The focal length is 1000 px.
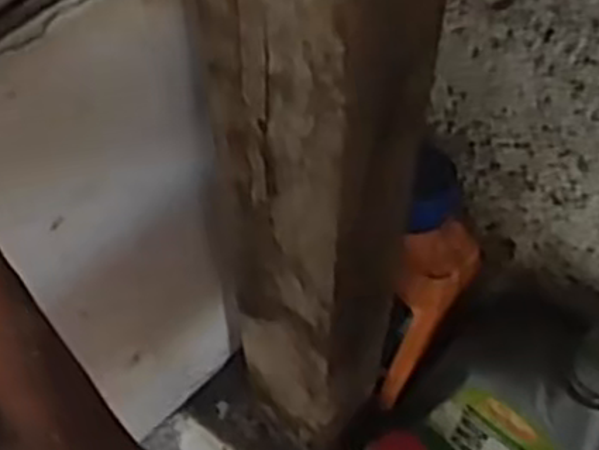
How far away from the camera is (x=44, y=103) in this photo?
0.338 metres

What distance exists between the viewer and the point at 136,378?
0.581 meters

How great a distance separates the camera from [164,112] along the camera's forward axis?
0.408m

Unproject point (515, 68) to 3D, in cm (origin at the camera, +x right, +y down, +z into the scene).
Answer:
(9.7, -7.1, 47.7)

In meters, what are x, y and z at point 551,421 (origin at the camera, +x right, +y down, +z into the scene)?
(0.133, 0.104, 0.544)

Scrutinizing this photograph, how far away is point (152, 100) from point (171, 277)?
0.154 m

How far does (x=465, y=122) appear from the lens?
528 mm

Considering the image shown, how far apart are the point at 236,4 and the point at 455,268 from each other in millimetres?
271

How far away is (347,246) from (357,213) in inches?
0.81

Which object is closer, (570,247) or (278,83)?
(278,83)

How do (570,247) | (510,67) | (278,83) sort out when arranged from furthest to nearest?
(570,247) > (510,67) > (278,83)

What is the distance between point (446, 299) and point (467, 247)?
1.35 inches

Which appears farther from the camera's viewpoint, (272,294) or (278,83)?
(272,294)

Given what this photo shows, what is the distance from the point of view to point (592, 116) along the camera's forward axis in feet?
1.521

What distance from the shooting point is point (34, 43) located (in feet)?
1.023

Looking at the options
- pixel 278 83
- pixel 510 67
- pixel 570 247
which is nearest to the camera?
pixel 278 83

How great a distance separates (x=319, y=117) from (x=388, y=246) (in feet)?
0.465

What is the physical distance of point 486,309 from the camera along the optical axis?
2.020 ft

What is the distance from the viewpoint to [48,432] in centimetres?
22.5

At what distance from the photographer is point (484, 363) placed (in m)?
0.568

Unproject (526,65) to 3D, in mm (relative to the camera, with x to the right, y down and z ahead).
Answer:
(101, -71, 471)

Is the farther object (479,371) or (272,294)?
(479,371)

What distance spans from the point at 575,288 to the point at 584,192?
0.079 m
